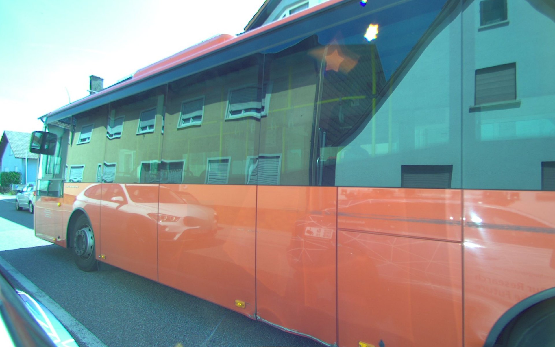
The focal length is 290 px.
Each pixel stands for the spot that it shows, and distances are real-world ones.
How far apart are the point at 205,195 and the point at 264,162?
79 cm

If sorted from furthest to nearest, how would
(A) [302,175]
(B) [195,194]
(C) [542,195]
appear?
(B) [195,194]
(A) [302,175]
(C) [542,195]

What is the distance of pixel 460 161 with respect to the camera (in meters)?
1.68

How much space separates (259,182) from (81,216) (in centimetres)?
402

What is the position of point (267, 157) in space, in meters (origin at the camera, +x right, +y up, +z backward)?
(-0.05, 0.13, -2.54)

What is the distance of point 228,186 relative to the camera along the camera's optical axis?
2718 millimetres

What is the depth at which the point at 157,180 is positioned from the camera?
3479 mm

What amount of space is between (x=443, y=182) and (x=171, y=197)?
2.65 metres

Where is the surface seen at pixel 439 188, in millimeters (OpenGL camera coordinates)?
(965, -91, -1671)

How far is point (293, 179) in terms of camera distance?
7.46ft

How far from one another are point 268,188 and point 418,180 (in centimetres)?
116

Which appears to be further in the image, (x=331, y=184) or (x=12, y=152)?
(x=12, y=152)

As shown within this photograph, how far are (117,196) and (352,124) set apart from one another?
3402 mm

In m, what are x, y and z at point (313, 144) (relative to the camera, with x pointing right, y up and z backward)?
(0.30, 0.21, -2.19)

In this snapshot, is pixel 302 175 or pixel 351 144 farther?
pixel 302 175

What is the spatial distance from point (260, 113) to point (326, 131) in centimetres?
346

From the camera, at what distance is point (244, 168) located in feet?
8.40

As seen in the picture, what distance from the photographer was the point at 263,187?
2.46 meters

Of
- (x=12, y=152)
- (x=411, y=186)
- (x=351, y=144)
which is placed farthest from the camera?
(x=12, y=152)

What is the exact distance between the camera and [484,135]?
1.65 metres

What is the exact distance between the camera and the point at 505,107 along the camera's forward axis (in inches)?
61.5

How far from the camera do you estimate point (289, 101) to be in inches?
103
